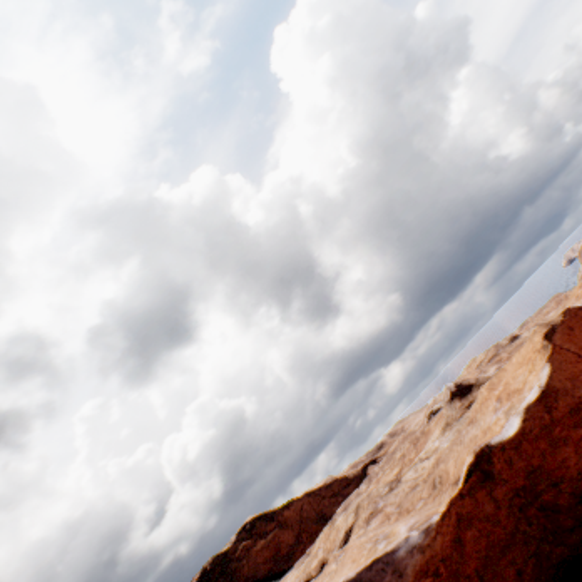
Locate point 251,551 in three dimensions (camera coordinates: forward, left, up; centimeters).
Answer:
(6614, 474, -3050)

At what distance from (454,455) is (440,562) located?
31.9 ft

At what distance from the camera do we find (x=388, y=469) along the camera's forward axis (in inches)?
2120

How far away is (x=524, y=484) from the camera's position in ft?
83.4

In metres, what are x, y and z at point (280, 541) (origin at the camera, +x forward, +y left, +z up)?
(66.40, 1.37, -29.43)

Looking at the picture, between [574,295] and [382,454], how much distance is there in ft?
112

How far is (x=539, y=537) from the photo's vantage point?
25639 mm

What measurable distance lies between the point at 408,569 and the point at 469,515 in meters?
3.54

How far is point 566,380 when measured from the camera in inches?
1066

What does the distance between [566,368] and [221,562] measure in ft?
172

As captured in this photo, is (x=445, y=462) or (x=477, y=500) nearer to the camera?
(x=477, y=500)

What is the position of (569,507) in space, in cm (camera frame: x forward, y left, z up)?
(2612, -1288, -990)

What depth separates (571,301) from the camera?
59.5 meters

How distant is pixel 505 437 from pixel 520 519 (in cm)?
357

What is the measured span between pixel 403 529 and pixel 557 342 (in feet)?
42.8

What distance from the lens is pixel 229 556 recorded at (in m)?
66.7

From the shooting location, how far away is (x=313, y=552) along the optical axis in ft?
122

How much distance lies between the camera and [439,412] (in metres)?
55.0

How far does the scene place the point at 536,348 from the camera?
3039 centimetres
